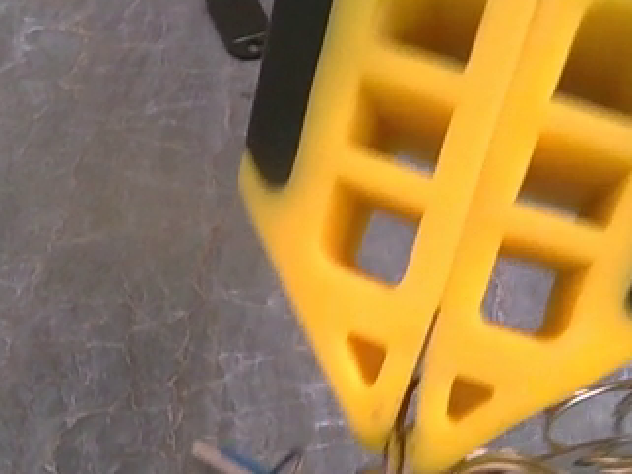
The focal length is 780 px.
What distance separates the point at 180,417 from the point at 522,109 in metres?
0.204

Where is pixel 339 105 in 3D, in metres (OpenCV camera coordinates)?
(0.003, -0.014, 0.082)

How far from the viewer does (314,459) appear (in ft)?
0.812

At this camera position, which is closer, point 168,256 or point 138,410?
point 138,410

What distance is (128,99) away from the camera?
33.0cm

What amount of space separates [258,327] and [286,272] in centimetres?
18.6

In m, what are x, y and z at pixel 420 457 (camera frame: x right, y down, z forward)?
(0.012, 0.026, 0.089)

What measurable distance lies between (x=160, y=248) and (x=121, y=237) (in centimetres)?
1.6

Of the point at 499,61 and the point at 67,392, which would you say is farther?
the point at 67,392

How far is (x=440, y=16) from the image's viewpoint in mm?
86

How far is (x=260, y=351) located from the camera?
26.8 centimetres

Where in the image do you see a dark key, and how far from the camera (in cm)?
[239,4], 35.6 cm

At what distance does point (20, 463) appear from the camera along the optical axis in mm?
250

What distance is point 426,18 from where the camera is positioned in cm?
8.6

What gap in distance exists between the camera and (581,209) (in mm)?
92

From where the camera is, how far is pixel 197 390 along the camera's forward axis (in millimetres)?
261

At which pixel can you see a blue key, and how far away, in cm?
(249,465), 24.7 cm

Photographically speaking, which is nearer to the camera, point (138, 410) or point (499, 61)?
point (499, 61)
